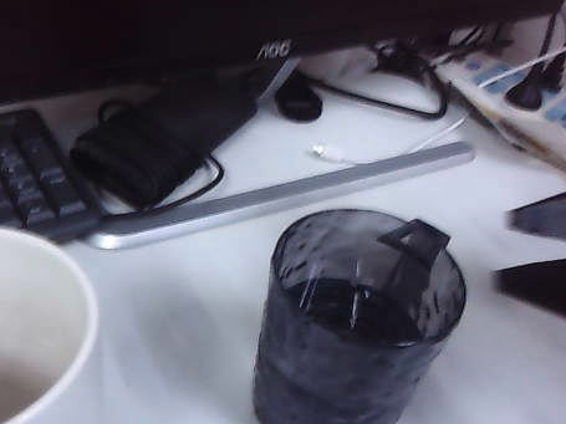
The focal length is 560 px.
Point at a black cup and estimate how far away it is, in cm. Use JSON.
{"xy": [366, 301], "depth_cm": 24.5}
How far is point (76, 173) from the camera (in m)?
0.368
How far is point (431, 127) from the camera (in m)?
0.496
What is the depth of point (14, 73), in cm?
30.5
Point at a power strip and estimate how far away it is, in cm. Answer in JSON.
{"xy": [549, 133], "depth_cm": 46.2}
